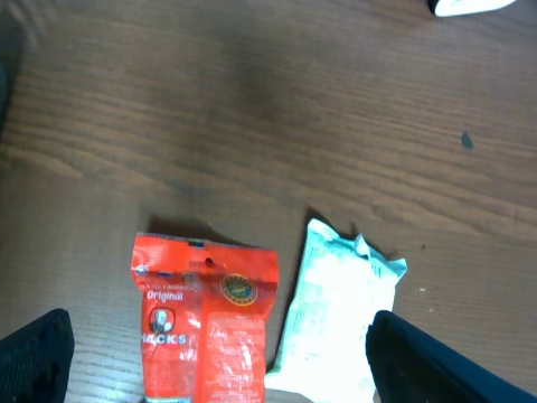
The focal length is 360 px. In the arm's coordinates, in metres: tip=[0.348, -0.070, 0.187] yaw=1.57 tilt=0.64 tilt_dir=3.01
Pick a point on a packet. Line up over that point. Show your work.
Packet: pixel (206, 281)
Where the gripper would land: (192, 291)
Gap right in the image ~ 0.010 m
Gap up in the image ~ 0.006 m
Image right, in the arm's axes = (cos(yaw), sin(yaw)) = (cos(1.57), sin(1.57)) = (0.001, 1.000)
Image up, in the arm's axes = (-sin(yaw), cos(yaw)) = (-1.000, 0.001)
Move = gap right * image right + gap up * image up = 0.010 * (0.001, 1.000) + 0.006 * (-1.000, 0.001) = (-0.006, 0.010) m
New position = tip + move = (0.348, -0.070) + (-0.006, 0.010) = (0.342, -0.060) m
Distance to move = sqrt((-0.006)**2 + 0.010**2) = 0.012 m
Lined up to begin with (within 0.02 m)? 0.012 < 0.02, so yes
